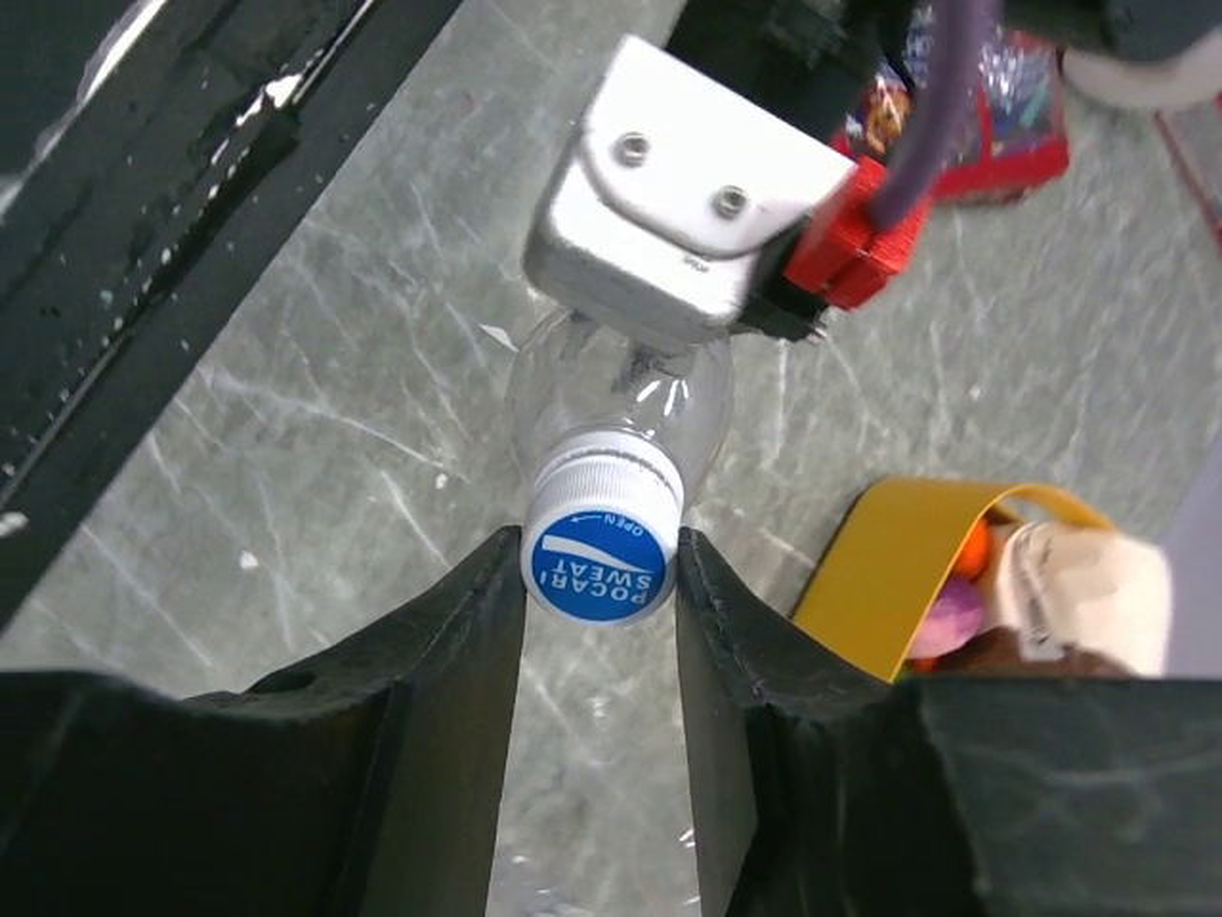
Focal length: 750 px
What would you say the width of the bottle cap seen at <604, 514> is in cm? 2.7cm.
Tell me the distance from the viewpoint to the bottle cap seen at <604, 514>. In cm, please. 13.4cm.
